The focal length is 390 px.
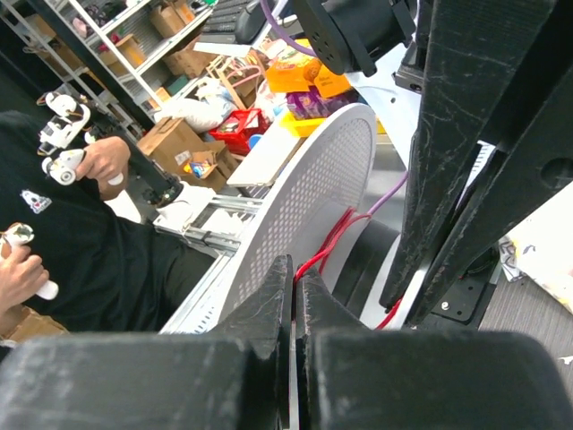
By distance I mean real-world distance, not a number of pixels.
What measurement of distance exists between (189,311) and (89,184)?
1.578 ft

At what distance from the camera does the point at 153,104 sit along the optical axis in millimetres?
3359

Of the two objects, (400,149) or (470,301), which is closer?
(400,149)

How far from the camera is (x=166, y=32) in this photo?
3.20 meters

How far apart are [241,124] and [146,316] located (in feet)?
7.08

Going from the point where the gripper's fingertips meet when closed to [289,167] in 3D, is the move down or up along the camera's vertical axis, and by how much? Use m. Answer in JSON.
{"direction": "up", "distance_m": 0.039}

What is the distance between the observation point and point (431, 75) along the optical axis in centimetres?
9.1

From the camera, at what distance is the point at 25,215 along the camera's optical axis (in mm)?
884

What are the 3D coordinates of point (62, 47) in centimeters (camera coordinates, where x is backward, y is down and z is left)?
(-337.2, -143.0, 190.6)

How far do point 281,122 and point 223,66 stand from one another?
7.553 ft

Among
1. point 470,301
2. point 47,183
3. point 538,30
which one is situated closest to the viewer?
point 538,30

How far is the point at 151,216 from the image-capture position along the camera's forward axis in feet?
3.70

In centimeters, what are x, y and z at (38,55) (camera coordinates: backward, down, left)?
(-350.6, -140.5, 219.2)

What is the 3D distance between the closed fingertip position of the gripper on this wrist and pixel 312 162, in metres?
0.05

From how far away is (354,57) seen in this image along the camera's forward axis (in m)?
0.36

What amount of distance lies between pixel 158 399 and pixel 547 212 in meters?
0.62

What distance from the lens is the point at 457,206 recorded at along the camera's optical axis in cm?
11.7

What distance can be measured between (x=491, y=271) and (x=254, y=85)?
3.06 metres

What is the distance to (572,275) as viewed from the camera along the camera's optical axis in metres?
0.44

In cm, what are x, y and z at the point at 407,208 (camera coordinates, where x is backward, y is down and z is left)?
(-12.2, -0.2, -3.9)

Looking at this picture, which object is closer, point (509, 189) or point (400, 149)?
point (509, 189)

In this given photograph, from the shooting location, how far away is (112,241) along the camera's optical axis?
3.251 feet

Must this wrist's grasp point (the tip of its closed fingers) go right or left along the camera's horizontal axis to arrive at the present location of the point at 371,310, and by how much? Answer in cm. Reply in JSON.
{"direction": "right", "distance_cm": 3.6}

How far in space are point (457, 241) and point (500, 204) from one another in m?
0.02

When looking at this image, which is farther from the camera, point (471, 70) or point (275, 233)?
point (275, 233)

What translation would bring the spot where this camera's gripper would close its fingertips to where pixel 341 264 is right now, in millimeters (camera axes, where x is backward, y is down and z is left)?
(-48, 5, -25)

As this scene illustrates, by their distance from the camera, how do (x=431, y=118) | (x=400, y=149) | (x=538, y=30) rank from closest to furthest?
1. (x=538, y=30)
2. (x=431, y=118)
3. (x=400, y=149)
